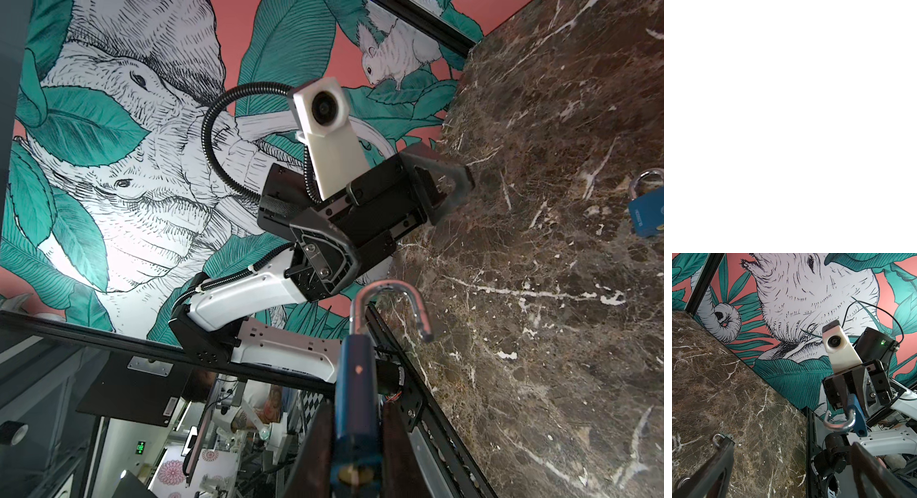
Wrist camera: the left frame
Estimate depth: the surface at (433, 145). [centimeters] roughly 81.1 cm
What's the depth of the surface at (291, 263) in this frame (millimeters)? roughly 373 mm
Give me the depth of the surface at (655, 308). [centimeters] roughly 22.4 cm
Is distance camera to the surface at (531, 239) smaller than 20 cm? no
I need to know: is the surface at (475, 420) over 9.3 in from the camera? yes
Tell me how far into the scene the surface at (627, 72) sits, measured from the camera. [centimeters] roughly 31.1 cm
